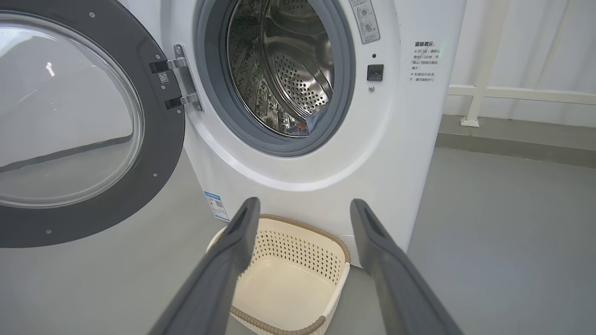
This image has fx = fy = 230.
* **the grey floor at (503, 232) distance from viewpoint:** 59.4 centimeters.
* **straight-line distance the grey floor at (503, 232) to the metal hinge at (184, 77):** 88.8 centimeters.
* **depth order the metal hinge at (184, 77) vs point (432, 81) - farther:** The metal hinge at (184, 77).
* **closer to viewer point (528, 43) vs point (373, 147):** Point (373, 147).
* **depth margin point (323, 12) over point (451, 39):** 5.3 centimeters.
